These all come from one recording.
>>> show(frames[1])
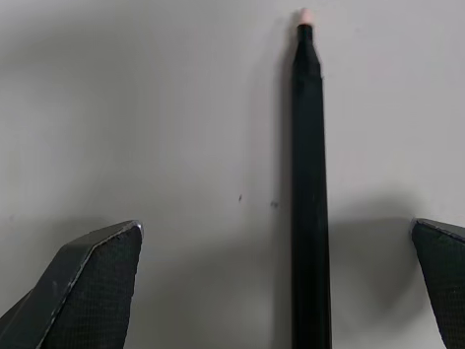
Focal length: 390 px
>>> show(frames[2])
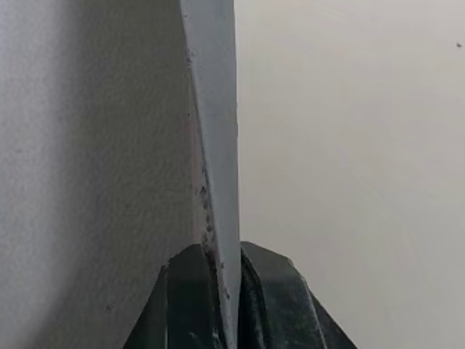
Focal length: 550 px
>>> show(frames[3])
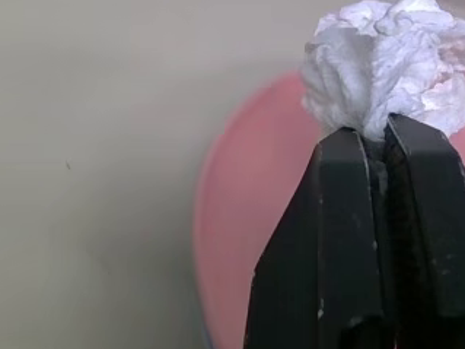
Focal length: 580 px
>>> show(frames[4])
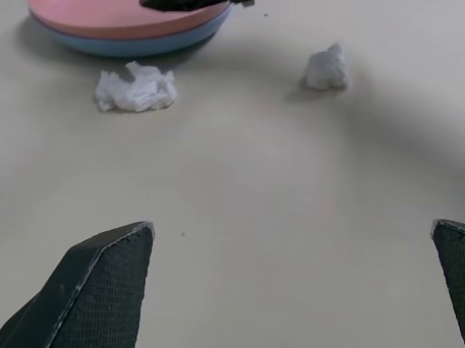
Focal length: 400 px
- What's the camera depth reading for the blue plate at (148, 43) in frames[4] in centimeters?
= 34.1
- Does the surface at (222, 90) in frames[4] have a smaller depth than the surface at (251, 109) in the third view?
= no
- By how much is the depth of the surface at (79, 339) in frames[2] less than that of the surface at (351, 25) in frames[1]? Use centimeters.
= 2.3
